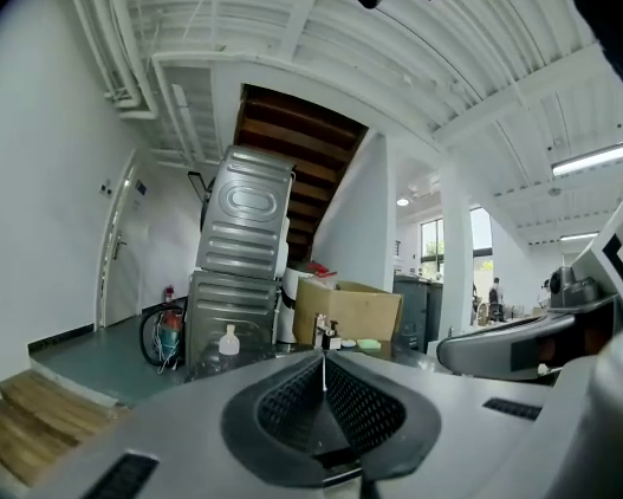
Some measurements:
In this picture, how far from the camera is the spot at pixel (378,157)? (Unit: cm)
161.0 cm.
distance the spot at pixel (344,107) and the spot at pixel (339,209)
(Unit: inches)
47.3 in.
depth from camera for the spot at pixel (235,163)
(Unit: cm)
107.3 cm.
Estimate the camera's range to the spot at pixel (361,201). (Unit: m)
1.806 m.
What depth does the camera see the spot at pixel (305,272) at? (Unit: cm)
176.1 cm.
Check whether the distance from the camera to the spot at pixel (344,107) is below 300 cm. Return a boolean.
True
